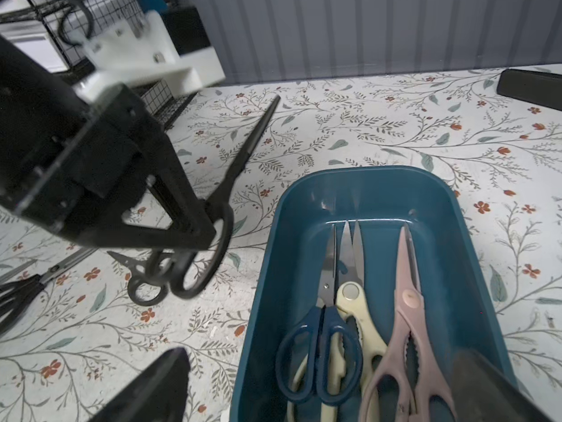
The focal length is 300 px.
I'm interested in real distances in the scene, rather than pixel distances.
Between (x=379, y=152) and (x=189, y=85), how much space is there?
297mm

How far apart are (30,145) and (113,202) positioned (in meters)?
0.037

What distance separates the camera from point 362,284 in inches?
11.17

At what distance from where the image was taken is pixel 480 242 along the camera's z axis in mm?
287

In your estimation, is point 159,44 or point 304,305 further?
point 304,305

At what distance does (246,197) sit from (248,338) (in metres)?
0.229

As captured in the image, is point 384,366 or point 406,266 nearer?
point 384,366

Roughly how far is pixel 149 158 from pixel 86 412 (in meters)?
0.246

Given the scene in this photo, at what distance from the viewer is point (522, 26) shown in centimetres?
44.3

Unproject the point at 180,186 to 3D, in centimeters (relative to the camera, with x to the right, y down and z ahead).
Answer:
(-5.5, -1.3, 17.8)

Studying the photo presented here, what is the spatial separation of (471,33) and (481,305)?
19.49 inches

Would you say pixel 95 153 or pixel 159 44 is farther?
pixel 159 44

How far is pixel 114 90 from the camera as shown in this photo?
0.471 ft

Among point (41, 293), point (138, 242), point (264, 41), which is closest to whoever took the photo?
point (138, 242)

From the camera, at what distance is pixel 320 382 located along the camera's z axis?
224 mm

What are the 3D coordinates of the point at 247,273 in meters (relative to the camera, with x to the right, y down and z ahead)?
(-0.034, 0.062, 0.341)

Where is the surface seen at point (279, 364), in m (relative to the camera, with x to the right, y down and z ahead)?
(0.000, 0.111, 0.244)

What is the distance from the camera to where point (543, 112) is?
15.18 inches

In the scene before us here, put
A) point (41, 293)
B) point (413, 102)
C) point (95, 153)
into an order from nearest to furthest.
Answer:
1. point (95, 153)
2. point (41, 293)
3. point (413, 102)

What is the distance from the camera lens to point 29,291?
15.42 inches

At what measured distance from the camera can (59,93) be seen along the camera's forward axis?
0.151m

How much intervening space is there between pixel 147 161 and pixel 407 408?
0.712 ft

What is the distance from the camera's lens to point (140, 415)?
0.079 m
